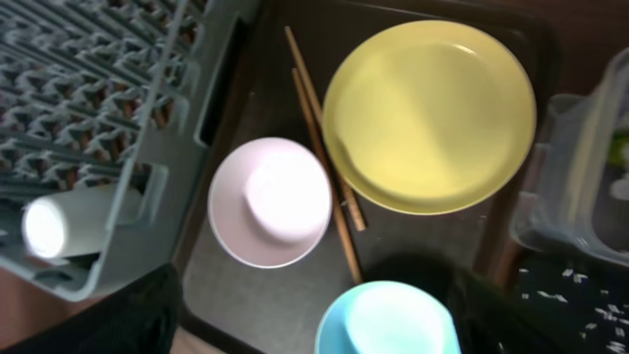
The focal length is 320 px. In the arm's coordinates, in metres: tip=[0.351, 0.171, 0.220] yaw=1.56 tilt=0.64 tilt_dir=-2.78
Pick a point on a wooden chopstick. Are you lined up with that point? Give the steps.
Wooden chopstick: pixel (348, 193)
Going straight down, the gripper lands at: (372, 248)
Gap right in the image: about -0.023 m
Gap up in the image: about 0.054 m
Image right, in the arm's axes = (cos(yaw), sin(yaw)) = (cos(1.56), sin(1.56)) = (0.011, 1.000)
Image up, in the arm's axes = (-sin(yaw), cos(yaw)) = (-1.000, 0.011)
Move = gap right * image right + gap up * image up = -0.023 * (0.011, 1.000) + 0.054 * (-1.000, 0.011) = (-0.054, -0.022) m
Goal = tip + move = (0.351, 0.171) + (-0.054, -0.022) = (0.297, 0.149) m
Distance to move = sqrt((-0.054)^2 + (-0.022)^2) = 0.058 m
Lined up (within 0.02 m)? 0.058 >= 0.02, so no
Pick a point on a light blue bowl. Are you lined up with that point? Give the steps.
Light blue bowl: pixel (385, 318)
Going straight down, the gripper lands at: (372, 248)
Gap right in the image: about 0.011 m
Gap up in the image: about -0.063 m
Image right, in the arm's axes = (cos(yaw), sin(yaw)) = (cos(1.56), sin(1.56)) = (0.011, 1.000)
Image up, in the arm's axes = (-sin(yaw), cos(yaw)) = (-1.000, 0.011)
Move = gap right * image right + gap up * image up = 0.011 * (0.011, 1.000) + (-0.063) * (-1.000, 0.011) = (0.063, 0.010) m
Goal = tip + move = (0.351, 0.171) + (0.063, 0.010) = (0.414, 0.181) m
Distance to move = sqrt(0.063^2 + 0.010^2) = 0.064 m
Lined up (within 0.02 m)? 0.064 >= 0.02, so no
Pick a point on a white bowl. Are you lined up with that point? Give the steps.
White bowl: pixel (269, 201)
Going straight down, the gripper lands at: (372, 248)
Gap right in the image: about -0.107 m
Gap up in the image: about 0.047 m
Image right, in the arm's axes = (cos(yaw), sin(yaw)) = (cos(1.56), sin(1.56)) = (0.011, 1.000)
Image up, in the arm's axes = (-sin(yaw), cos(yaw)) = (-1.000, 0.011)
Move = gap right * image right + gap up * image up = -0.107 * (0.011, 1.000) + 0.047 * (-1.000, 0.011) = (-0.048, -0.106) m
Goal = tip + move = (0.351, 0.171) + (-0.048, -0.106) = (0.303, 0.065) m
Distance to move = sqrt((-0.048)^2 + (-0.106)^2) = 0.116 m
Lined up (within 0.02 m)? 0.116 >= 0.02, so no
